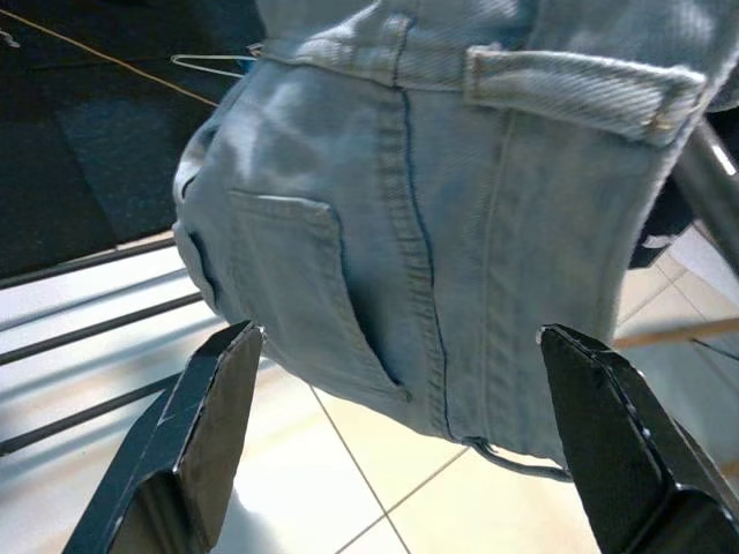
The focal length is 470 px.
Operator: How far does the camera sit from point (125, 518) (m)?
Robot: 0.059 m
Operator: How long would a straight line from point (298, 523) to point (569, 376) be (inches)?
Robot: 29.9 in
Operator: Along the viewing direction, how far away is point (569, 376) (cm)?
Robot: 9.5 cm
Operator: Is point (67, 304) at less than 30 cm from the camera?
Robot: No
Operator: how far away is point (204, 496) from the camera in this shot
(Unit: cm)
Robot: 7.3 cm
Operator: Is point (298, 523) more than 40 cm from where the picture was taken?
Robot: Yes
